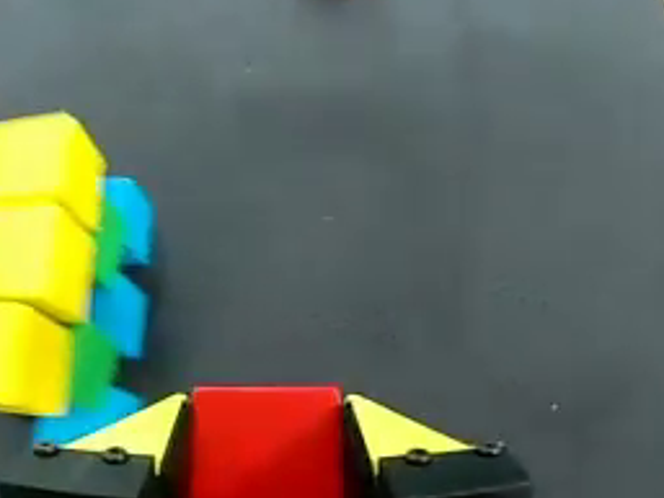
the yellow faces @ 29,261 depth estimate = 0.141 m
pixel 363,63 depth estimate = 0.281 m
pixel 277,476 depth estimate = 0.101 m
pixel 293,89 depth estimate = 0.274 m
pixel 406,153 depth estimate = 0.259 m
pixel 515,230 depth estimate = 0.244 m
